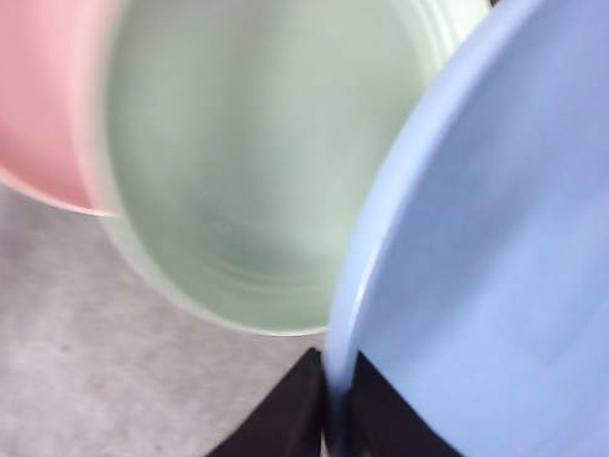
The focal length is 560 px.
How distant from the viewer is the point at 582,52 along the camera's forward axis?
0.135 m

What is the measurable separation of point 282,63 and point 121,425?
280mm

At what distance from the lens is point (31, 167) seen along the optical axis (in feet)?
1.044

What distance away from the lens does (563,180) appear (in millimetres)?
159

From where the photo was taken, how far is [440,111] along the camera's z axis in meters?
0.102

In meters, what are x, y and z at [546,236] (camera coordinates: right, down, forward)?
(0.074, 0.002, 0.166)

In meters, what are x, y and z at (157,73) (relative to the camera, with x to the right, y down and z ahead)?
(-0.059, -0.062, 0.228)

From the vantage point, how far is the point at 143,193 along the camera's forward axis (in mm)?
236

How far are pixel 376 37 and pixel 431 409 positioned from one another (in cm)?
18.2

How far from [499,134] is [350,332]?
0.066 m

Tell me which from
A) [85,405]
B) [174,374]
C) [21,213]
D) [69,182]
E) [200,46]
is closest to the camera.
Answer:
[200,46]

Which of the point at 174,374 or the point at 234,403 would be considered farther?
the point at 174,374

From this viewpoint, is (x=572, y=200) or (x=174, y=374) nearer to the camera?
(x=572, y=200)

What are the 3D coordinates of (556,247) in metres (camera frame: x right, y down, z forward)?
(0.078, 0.006, 0.170)

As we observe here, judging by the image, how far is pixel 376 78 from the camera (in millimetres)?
276

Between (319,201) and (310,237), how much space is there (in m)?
0.019

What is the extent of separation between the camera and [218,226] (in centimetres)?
26.0

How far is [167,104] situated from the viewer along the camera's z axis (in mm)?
236

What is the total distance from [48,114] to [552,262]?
283 mm

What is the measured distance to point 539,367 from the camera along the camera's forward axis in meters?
0.183

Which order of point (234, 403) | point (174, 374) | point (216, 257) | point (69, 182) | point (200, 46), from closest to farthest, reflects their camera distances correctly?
point (200, 46), point (216, 257), point (69, 182), point (234, 403), point (174, 374)

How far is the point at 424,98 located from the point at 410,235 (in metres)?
0.035
